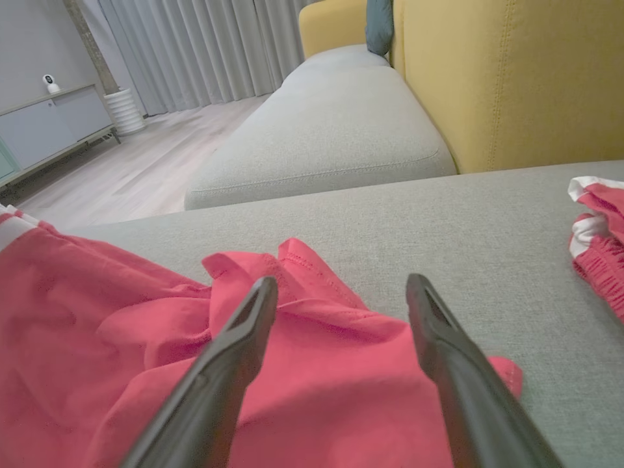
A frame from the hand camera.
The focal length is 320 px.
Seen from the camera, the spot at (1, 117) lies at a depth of 2.06 m.
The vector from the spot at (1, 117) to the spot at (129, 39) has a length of 2.04 m.
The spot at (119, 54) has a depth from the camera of 3.65 m.
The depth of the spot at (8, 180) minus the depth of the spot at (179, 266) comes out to 1.71 m.
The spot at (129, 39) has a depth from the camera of 3.60 m.
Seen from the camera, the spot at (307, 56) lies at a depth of 2.72 m.
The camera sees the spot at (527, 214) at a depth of 0.30 m.
